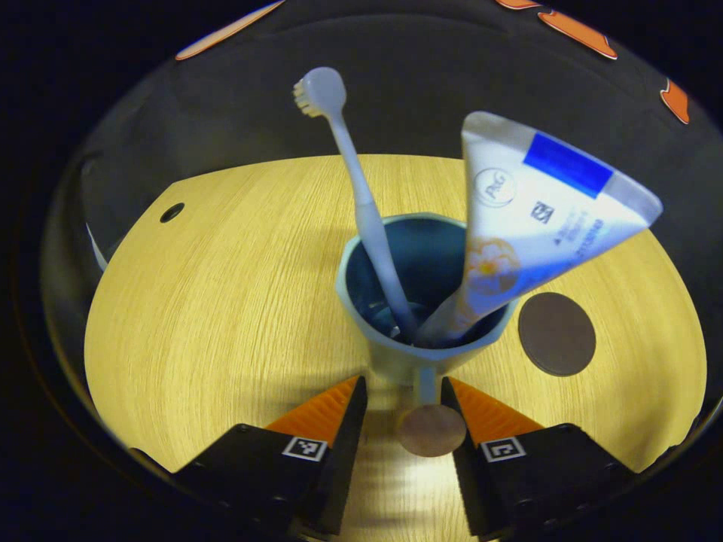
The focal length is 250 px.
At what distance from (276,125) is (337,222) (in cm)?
28.1

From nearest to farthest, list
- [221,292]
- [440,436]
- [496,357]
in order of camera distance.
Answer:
[440,436] → [496,357] → [221,292]

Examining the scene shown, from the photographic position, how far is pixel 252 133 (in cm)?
36.7

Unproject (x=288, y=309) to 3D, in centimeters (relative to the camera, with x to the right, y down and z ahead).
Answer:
(-7.5, 4.3, 23.7)

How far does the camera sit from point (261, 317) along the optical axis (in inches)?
9.17

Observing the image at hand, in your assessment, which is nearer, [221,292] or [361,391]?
[361,391]

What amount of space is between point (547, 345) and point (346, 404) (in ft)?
0.66

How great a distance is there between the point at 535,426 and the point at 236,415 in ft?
0.77

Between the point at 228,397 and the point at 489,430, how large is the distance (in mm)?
225

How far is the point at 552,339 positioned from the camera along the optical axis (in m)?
0.18

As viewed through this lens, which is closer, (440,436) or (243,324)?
(440,436)

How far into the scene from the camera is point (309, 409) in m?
0.10

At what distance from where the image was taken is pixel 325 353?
0.666 feet

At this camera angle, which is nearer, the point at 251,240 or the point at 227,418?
the point at 227,418

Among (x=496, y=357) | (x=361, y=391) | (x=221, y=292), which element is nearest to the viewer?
(x=361, y=391)

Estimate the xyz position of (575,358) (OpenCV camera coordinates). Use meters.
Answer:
(0.216, 0.106, 0.159)

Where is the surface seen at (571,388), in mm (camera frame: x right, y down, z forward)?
(204, 138, 143)

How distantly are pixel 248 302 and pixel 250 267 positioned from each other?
0.05 metres

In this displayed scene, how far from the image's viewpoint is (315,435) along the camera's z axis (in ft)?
0.26

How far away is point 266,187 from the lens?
0.38 meters

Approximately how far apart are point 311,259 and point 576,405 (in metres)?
0.35

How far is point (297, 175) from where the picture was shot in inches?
15.63

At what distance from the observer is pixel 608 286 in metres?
0.21
